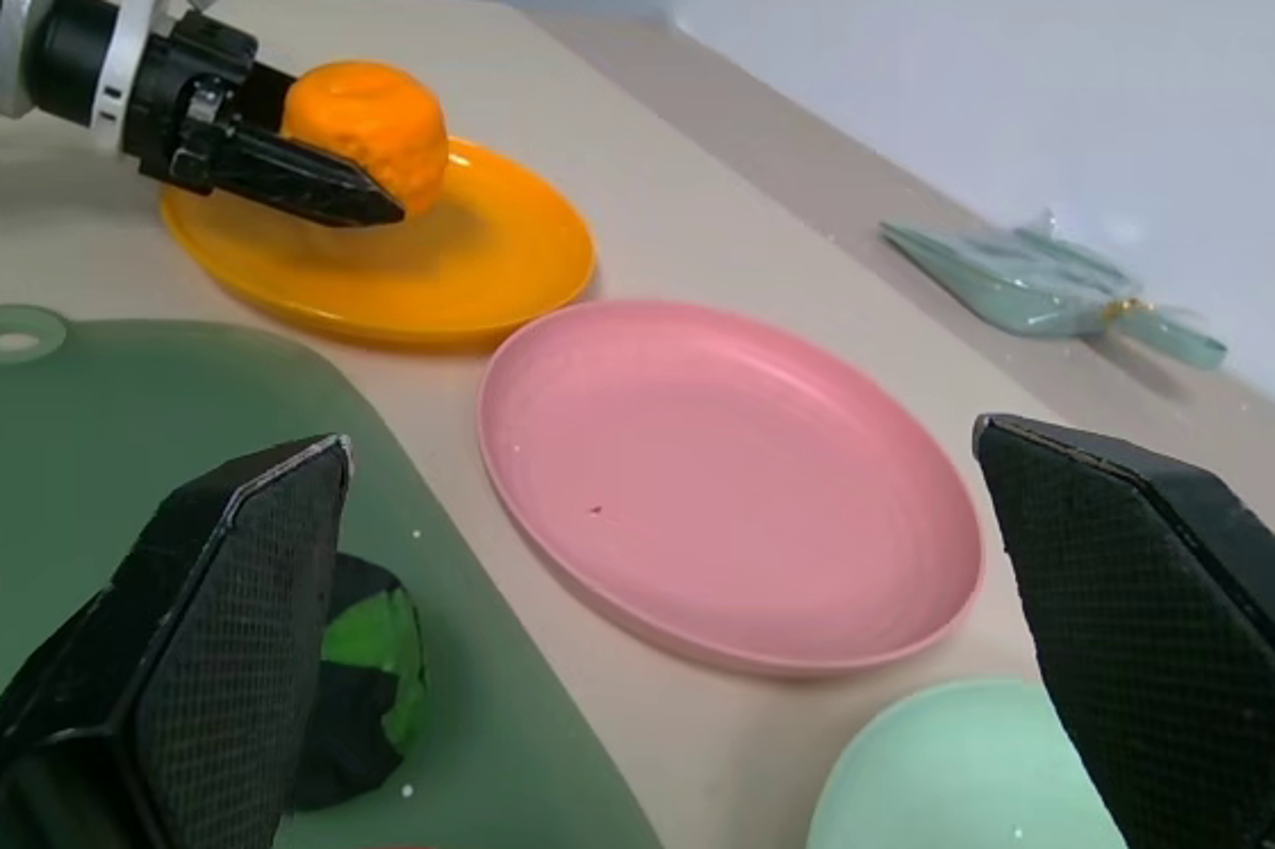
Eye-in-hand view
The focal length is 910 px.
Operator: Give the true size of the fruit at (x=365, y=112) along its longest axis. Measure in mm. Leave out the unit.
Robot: 66
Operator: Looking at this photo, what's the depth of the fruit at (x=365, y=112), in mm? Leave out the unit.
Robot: 357
